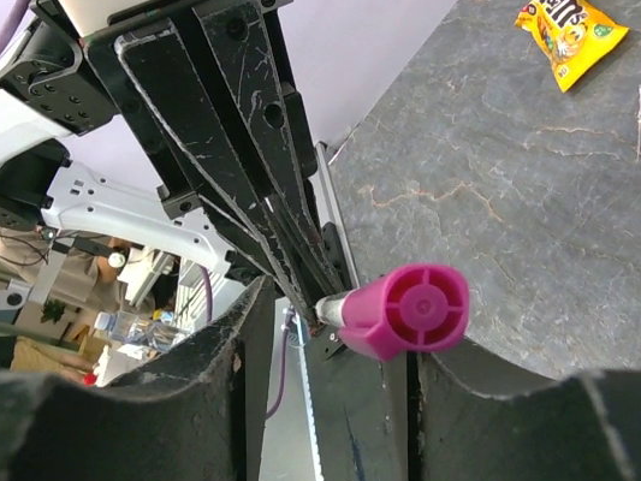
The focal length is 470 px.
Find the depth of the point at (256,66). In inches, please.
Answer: About 6.6 inches
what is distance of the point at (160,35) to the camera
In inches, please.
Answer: About 6.2 inches
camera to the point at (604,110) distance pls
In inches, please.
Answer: About 14.7 inches
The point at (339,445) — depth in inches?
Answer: About 19.2 inches
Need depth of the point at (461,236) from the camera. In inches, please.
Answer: About 18.0 inches
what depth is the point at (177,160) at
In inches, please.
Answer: About 7.8 inches
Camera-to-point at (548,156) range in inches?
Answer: About 15.9 inches
